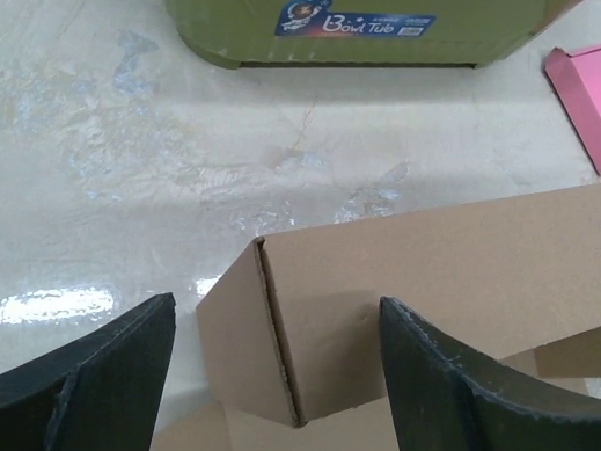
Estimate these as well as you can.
Distance to the camera of the cardboard at column 520, row 274, compared with the green tub at column 244, row 6: closer.
Looking at the gripper, you'd find the green tub at column 244, row 6 off to the left in this shot.
To reach the green tub at column 244, row 6, the cardboard at column 520, row 274 would have to move horizontally in the image, toward the left.
In image terms, the vertical direction the cardboard at column 520, row 274 must move to reach the green tub at column 244, row 6 is up.
